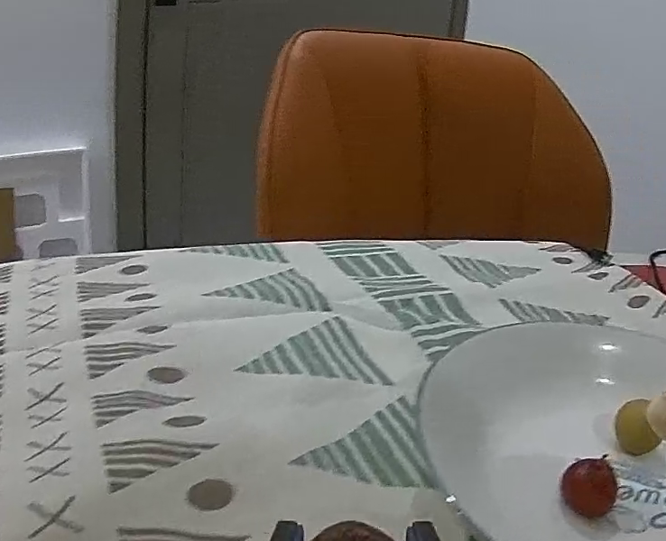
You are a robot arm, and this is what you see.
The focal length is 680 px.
- How far is the point at x=144, y=177 located from the point at x=493, y=34?
Options: 1.371 meters | 0.931 meters | 2.020 meters
- 0.931 meters
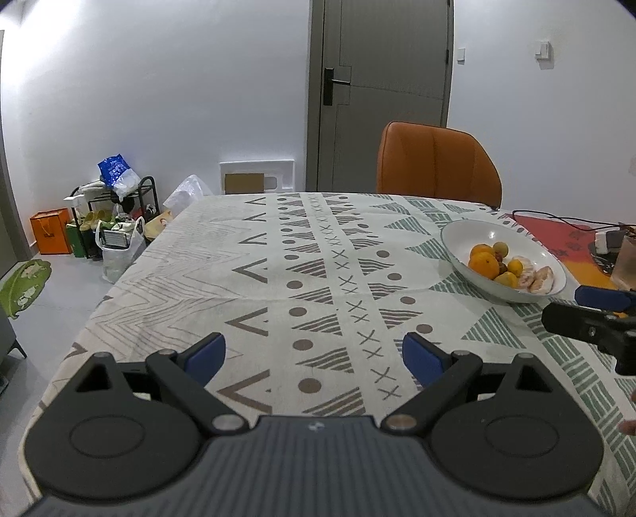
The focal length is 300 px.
- How far is the point at x=326, y=244 located from the point at x=439, y=286?
Options: 0.347 meters | 0.163 meters
- 0.163 meters
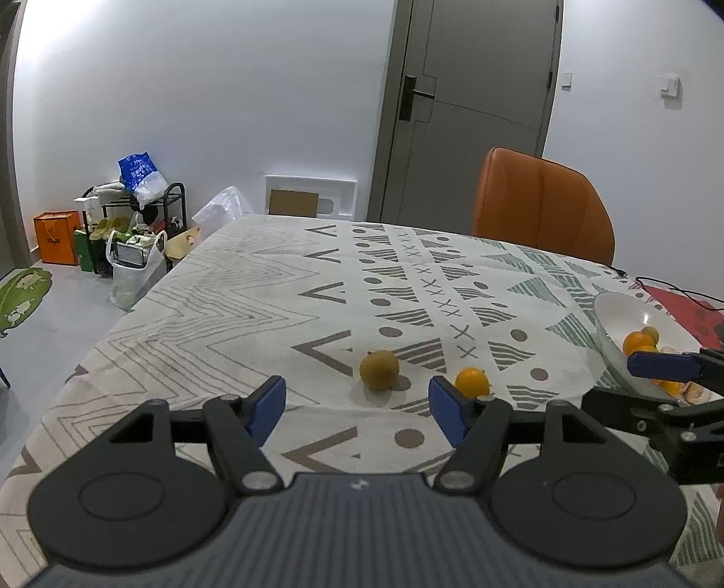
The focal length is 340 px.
- How far is the point at x=121, y=414 located from the point at x=412, y=242?
Options: 0.832 meters | 0.395 meters | 0.089 meters | 0.188 meters
- 0.395 meters
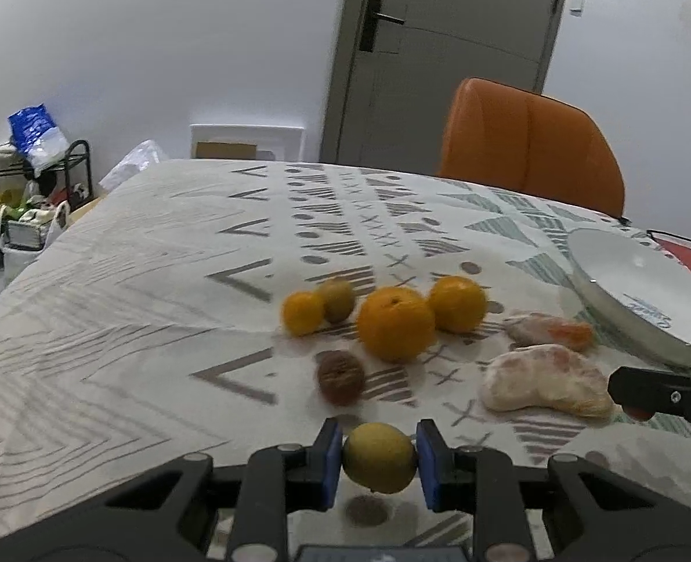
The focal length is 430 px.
- How far is the point at x=145, y=40 located from the point at x=494, y=262?
Options: 5.933 meters | 11.167 meters | 3.152 meters | 1.674 meters
- 1.674 meters
